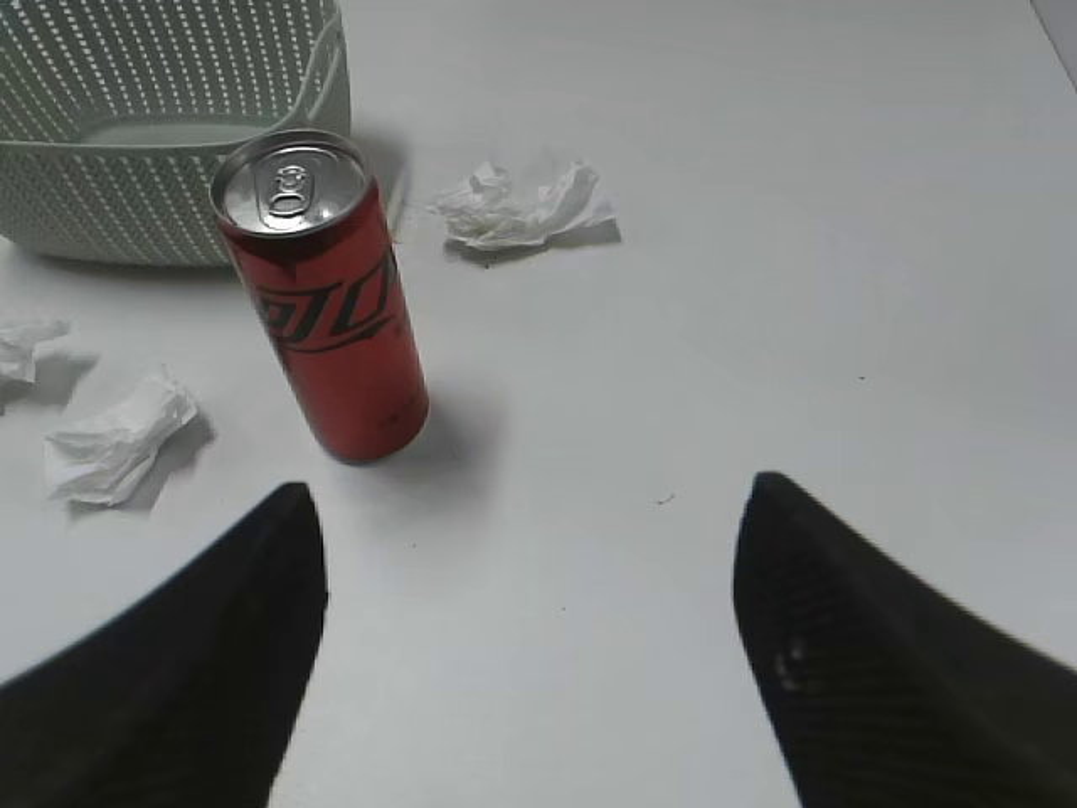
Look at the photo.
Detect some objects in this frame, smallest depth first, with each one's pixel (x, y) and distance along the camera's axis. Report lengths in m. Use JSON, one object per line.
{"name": "red soda can", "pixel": [300, 216], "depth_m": 0.279}
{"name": "crumpled white tissue", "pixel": [103, 458], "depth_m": 0.372}
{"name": "crumpled white tissue", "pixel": [19, 340], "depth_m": 0.398}
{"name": "crumpled white tissue", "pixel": [488, 211], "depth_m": 0.445}
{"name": "gray-green plastic basket", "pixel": [118, 118], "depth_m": 0.542}

